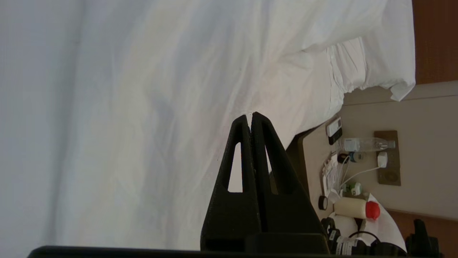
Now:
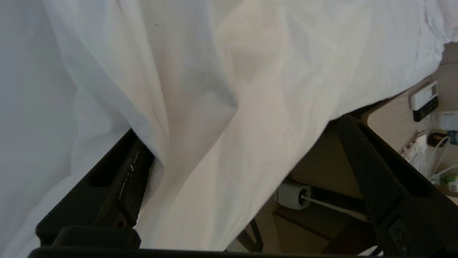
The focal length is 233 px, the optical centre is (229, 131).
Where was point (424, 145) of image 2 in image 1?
[336, 162]
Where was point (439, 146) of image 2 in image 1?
[344, 163]
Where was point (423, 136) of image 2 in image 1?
[335, 155]
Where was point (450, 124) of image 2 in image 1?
[350, 147]
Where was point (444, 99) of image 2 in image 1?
[345, 130]
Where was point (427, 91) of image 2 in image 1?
[335, 123]
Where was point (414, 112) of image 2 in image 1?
[329, 138]
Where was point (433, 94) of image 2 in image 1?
[339, 125]
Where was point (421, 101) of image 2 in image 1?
[333, 130]
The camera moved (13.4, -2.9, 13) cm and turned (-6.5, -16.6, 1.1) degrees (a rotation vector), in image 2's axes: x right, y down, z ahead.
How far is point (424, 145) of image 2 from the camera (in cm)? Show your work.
Match in image 1: (336, 162)
Lens distortion: small
Corrected for the turn = (336, 162) rotated by (6.5, 16.6, -1.1) degrees = (432, 136)
Disparity in y = 136 - 145 = -9 px, too small to triangulate
Depth: about 74.3 cm
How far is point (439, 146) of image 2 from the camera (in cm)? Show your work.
Match in image 1: (344, 163)
Lens distortion: small
Corrected for the turn = (344, 163) rotated by (6.5, 16.6, -1.1) degrees = (444, 137)
Disparity in y = 137 - 146 = -9 px, too small to triangulate
Depth: about 78.8 cm
